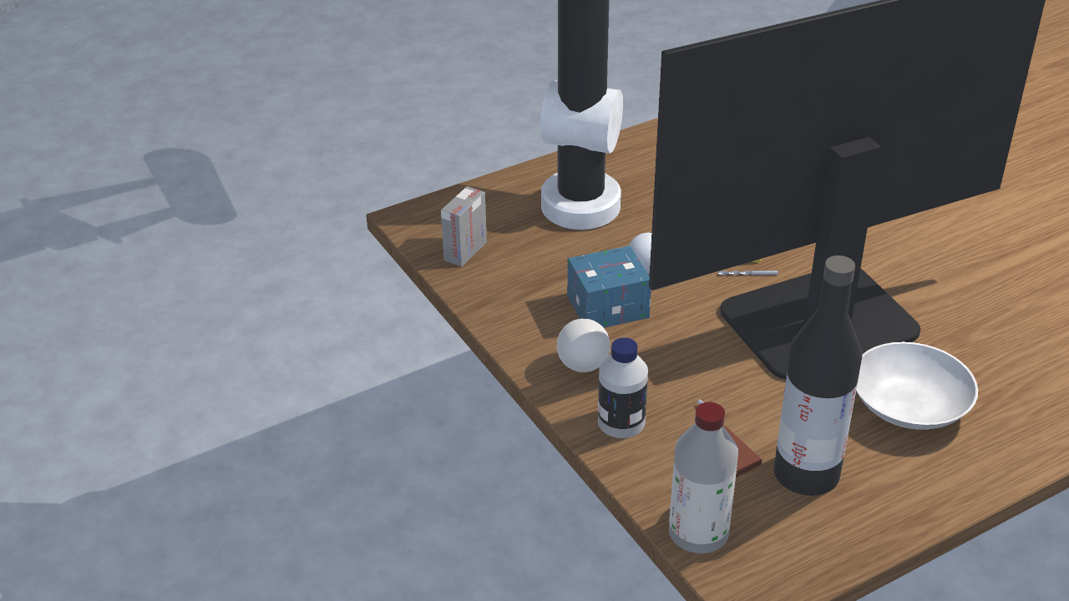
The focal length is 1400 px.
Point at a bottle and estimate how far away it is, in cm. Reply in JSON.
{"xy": [820, 389], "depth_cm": 148.6}
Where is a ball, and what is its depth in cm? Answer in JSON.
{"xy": [583, 345], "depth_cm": 170.9}
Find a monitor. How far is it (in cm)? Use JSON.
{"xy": [830, 148], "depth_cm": 163.8}
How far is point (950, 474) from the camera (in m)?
1.611
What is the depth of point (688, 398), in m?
1.714
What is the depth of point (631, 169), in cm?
211.0
